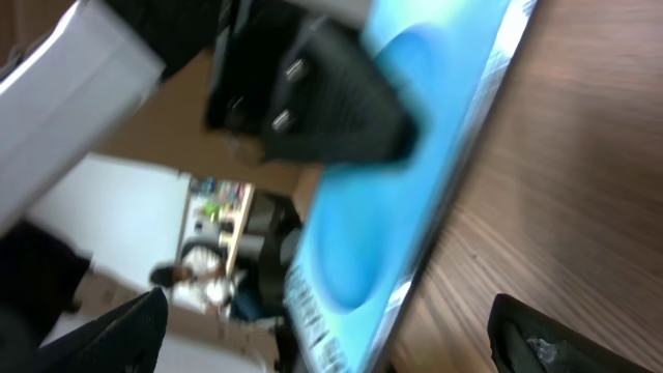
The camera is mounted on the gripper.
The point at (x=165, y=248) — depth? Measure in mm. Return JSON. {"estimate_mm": 2614}
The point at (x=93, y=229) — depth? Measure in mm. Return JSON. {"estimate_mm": 2463}
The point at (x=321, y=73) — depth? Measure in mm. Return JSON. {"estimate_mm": 119}
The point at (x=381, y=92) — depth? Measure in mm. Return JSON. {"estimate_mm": 96}
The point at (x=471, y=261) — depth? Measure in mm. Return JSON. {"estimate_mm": 334}
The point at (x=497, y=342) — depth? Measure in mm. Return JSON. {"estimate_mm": 90}
